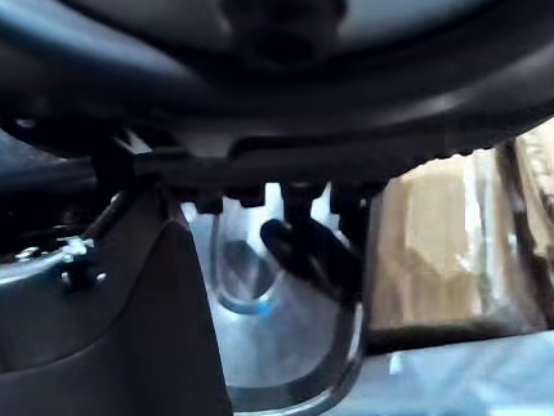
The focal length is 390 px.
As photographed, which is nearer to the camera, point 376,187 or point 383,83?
point 383,83

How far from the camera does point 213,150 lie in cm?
6.6

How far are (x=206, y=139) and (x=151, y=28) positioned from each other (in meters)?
0.018

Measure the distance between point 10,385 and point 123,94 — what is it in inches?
1.60

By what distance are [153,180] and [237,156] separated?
0.015 m

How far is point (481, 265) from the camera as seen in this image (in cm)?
14.2

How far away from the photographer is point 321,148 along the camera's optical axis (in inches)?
2.64

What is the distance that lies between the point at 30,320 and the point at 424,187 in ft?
0.494

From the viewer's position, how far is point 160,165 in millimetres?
67

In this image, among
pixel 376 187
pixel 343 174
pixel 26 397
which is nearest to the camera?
pixel 26 397

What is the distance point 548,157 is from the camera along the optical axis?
148 mm

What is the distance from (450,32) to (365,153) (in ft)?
0.070

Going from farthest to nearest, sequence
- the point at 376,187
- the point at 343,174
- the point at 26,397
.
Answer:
the point at 376,187 → the point at 343,174 → the point at 26,397

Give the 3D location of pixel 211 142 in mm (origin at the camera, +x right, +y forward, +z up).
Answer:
(-11, 63, 11)

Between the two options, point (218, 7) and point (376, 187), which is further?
point (376, 187)

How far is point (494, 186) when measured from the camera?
151 mm

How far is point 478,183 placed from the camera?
15.3cm

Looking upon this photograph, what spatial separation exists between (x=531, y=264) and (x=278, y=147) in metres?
0.123

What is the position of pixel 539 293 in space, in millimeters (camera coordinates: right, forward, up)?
(91, 142, -30)

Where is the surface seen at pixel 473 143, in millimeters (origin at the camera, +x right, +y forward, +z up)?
(32, 68, 10)

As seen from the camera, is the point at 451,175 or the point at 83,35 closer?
the point at 83,35

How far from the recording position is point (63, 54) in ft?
0.161

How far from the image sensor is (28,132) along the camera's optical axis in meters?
0.058
